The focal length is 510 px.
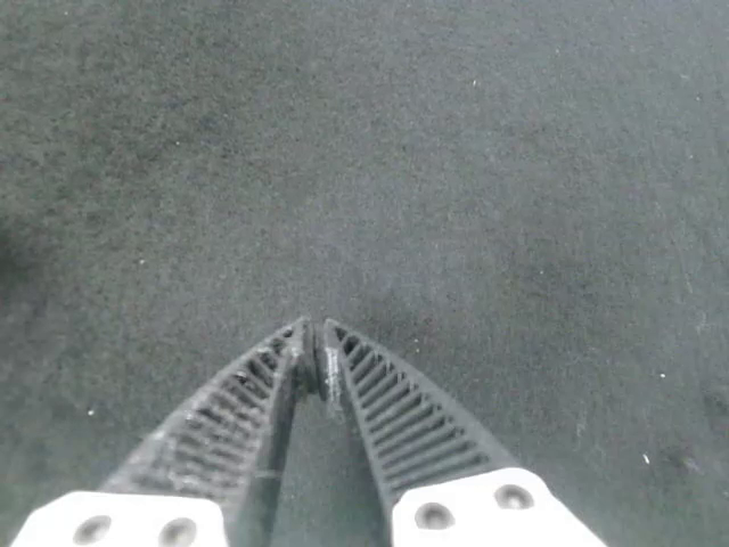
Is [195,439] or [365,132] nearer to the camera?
[195,439]

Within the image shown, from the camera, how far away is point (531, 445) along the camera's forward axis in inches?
7.04

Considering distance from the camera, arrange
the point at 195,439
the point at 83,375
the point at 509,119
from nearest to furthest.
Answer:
the point at 195,439 < the point at 83,375 < the point at 509,119

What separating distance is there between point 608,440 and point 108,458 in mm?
166

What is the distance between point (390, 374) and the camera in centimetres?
11.1

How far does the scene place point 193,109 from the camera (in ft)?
0.635

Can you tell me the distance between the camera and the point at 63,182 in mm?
175

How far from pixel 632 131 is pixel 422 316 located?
0.136m

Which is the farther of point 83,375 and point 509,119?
point 509,119

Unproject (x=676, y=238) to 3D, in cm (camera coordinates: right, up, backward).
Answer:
(12.7, 1.5, -21.9)

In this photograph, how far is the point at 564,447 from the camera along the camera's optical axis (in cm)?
18.1

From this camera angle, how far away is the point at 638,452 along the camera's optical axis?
0.186 metres

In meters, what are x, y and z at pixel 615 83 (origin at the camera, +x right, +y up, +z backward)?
(0.112, 0.089, -0.241)

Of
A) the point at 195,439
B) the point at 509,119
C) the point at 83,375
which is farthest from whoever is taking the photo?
the point at 509,119

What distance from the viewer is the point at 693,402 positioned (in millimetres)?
196

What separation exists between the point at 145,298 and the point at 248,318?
0.111 ft

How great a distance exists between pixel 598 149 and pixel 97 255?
20.3cm

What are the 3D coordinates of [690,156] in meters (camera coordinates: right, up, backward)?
(0.144, 0.054, -0.236)

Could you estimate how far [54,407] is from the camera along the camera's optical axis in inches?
6.04

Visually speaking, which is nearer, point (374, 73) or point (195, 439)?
point (195, 439)

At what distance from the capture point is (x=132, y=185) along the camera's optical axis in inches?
7.07

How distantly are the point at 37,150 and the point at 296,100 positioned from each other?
93 mm

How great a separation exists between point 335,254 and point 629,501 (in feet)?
0.441
